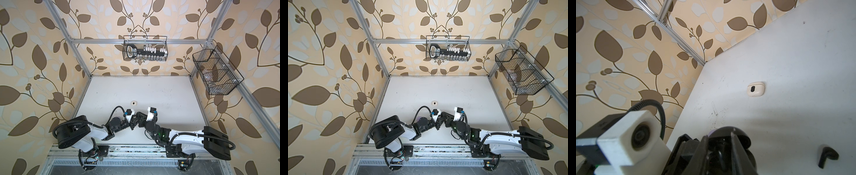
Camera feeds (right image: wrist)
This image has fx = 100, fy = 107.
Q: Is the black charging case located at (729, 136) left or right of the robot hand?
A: Right
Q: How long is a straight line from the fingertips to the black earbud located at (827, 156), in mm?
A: 182 mm
